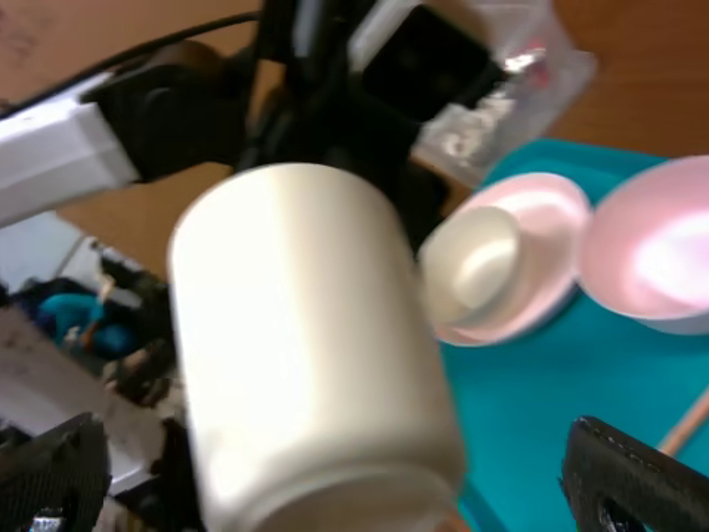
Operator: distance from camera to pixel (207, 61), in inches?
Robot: 9.6 in from the camera.
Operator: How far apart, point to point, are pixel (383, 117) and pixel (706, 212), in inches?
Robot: 10.7 in
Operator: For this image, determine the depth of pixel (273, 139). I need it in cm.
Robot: Maybe 19.9 cm.
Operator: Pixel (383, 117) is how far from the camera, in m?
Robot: 0.196 m from the camera.
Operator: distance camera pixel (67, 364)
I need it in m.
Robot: Close to 0.387 m.
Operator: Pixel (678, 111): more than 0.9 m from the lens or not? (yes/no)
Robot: No
